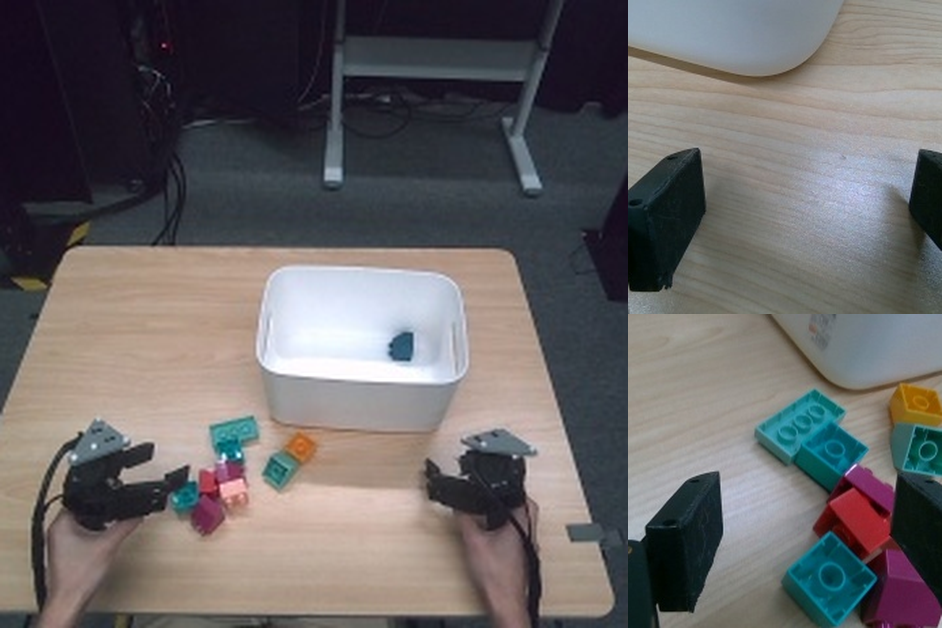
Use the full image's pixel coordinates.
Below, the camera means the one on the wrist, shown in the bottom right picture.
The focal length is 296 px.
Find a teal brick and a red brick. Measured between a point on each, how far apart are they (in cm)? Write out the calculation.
Teal brick: at (829, 578), depth ≈ 14.5 cm
Red brick: at (854, 518), depth ≈ 14.8 cm
Gap across the image ≈ 3.2 cm
Depth gap = 14.8 − 14.5 = 0.3 cm
Straight-line distance = √(gap across the image² + depth gap²) = √(3.2² + 0.3²) = 3.2 cm
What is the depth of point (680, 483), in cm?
17.5
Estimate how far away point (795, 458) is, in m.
0.191
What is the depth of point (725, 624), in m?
0.139
